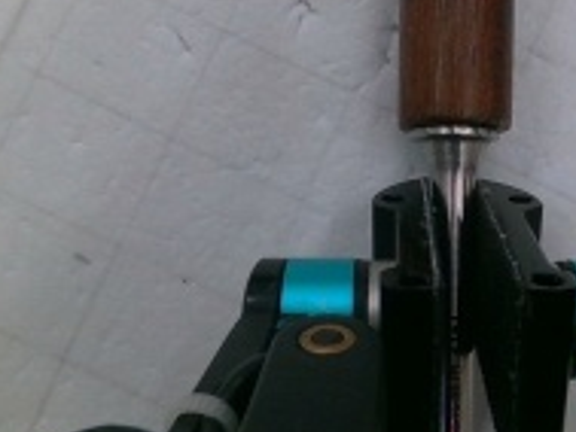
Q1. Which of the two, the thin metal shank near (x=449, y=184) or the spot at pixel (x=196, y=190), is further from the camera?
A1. spot at pixel (x=196, y=190)

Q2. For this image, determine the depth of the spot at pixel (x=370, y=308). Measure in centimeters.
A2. 7.4

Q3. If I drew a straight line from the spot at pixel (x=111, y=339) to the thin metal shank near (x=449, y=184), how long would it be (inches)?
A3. 2.3

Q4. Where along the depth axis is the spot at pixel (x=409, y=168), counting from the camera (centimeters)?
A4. 10.8

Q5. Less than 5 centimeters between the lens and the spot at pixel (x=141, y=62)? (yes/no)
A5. No

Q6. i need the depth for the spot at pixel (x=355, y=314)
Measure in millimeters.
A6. 74

